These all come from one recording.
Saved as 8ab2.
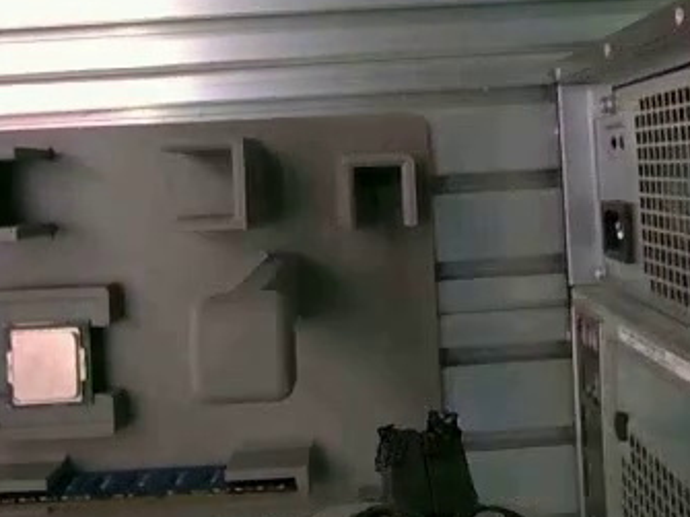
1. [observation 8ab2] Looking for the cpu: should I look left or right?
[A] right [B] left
B
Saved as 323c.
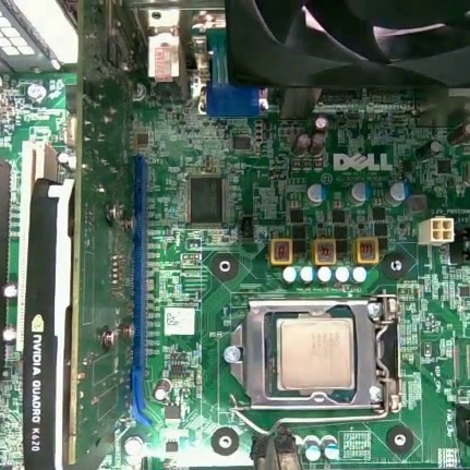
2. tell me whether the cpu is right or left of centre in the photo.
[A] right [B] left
A
